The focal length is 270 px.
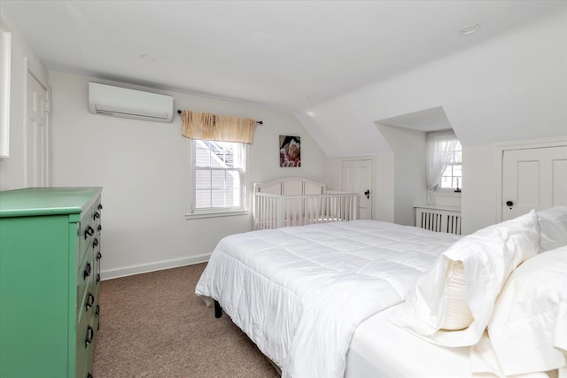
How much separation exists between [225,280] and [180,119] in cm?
247

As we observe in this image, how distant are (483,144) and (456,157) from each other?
1.09 m

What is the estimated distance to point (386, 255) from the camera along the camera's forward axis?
1.70 m

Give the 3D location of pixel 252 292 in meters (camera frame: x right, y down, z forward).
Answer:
(-0.18, 0.63, 1.63)

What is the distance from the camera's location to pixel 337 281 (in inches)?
50.1

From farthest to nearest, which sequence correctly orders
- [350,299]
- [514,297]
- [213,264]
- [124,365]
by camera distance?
[213,264], [124,365], [350,299], [514,297]

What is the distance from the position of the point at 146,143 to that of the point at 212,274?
211 centimetres

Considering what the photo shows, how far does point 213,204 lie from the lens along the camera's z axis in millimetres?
3947

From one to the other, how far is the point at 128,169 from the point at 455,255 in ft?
11.5

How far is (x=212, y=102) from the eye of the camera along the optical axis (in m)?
3.83

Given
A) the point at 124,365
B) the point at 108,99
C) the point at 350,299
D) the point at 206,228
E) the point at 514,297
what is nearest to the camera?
the point at 514,297

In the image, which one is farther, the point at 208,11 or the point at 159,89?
the point at 159,89

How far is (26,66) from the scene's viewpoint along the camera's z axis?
2.14 meters

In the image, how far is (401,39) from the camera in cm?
217

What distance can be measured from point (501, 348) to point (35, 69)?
3.63 meters

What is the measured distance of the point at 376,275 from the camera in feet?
4.40

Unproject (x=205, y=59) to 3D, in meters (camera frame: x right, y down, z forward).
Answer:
(-0.75, -1.24, 2.59)

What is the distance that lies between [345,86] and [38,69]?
314 centimetres

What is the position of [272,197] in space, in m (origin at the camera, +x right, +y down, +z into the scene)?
(-0.15, 0.12, 3.69)

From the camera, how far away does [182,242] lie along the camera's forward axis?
368cm

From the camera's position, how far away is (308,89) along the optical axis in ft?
11.3

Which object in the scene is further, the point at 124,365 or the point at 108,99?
the point at 108,99

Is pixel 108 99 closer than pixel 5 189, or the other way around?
pixel 5 189
